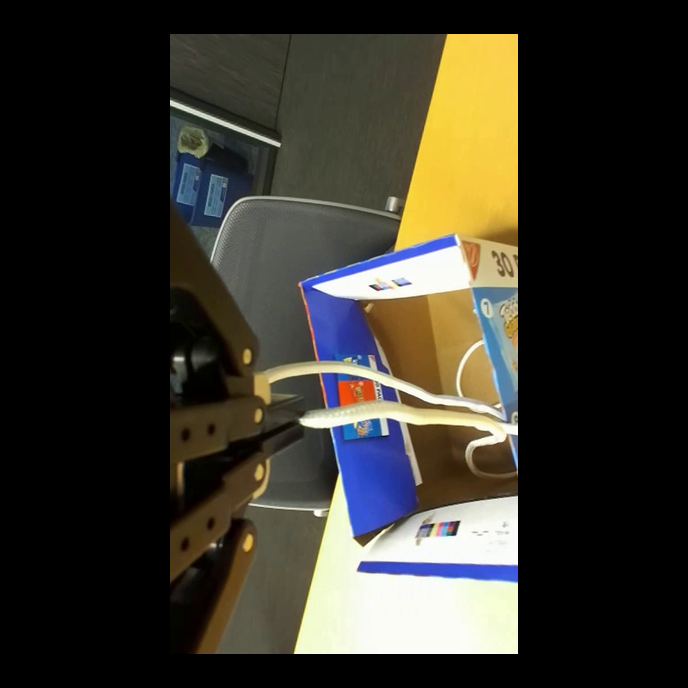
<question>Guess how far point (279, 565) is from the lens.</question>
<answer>Depth: 2.51 m.</answer>
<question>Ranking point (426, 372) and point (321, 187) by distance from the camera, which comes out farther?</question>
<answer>Point (321, 187) is farther.</answer>
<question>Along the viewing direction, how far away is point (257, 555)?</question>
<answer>The camera is 2.65 m from point (257, 555).</answer>
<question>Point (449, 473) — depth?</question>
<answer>Maybe 0.53 m.</answer>
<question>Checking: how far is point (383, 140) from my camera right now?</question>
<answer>1.80 m or so.</answer>
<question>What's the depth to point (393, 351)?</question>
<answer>I'd say 0.49 m.</answer>
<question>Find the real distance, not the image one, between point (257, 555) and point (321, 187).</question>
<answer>The distance is about 2.21 m.</answer>
